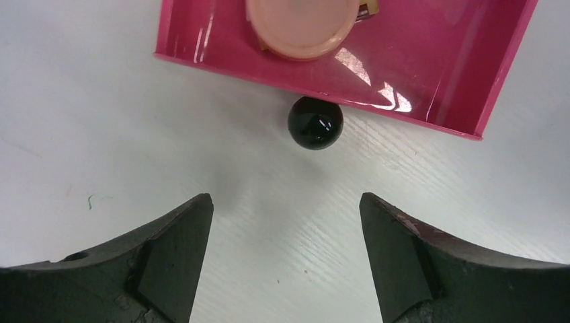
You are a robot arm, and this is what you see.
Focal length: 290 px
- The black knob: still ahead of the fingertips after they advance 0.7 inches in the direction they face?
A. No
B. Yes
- B. Yes
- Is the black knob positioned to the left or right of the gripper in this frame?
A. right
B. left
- A. right
